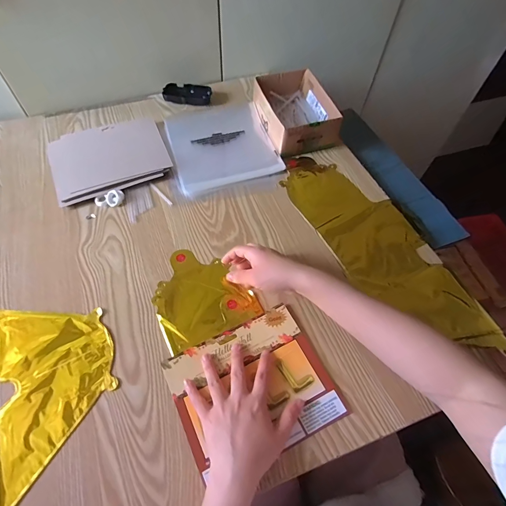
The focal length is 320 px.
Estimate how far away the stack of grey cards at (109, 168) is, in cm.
61.7
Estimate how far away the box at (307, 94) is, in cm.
65.7
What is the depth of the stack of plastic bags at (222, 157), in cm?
65.3
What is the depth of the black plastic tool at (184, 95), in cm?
73.3
